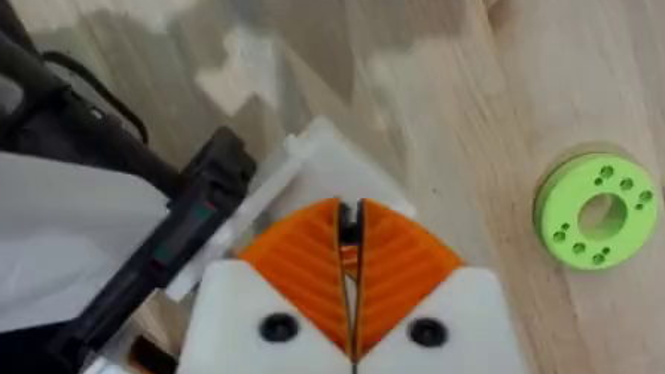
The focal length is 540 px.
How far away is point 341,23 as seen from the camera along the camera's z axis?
36.6cm

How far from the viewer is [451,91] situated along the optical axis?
1.259 ft

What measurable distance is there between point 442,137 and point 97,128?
25.3 centimetres

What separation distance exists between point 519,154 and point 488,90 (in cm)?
5.5

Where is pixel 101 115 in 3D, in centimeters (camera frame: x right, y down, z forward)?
(-9.0, -2.8, 21.4)

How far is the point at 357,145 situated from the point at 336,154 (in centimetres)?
18.6

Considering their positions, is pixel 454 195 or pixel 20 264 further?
pixel 454 195

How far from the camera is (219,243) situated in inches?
7.84

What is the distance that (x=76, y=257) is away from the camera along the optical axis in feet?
0.565

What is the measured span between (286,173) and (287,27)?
198 mm

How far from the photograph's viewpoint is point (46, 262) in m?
0.162

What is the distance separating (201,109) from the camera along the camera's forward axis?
37.8cm

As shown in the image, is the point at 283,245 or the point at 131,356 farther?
the point at 131,356

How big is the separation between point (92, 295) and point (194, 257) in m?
0.038

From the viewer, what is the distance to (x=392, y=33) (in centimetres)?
37.0

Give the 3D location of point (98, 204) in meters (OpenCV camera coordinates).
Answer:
(-0.070, 0.005, 0.164)

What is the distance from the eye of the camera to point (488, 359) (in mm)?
131

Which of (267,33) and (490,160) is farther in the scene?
(490,160)

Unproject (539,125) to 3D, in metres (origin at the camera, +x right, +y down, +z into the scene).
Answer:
(0.151, -0.045, 0.395)

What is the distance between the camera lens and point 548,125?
15.56 inches

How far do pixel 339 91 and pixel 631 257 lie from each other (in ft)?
0.881

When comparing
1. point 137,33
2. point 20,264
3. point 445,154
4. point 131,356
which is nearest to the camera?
point 20,264

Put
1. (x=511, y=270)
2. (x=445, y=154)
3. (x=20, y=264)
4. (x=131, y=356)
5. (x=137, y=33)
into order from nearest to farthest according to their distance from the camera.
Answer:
(x=20, y=264) → (x=131, y=356) → (x=137, y=33) → (x=445, y=154) → (x=511, y=270)
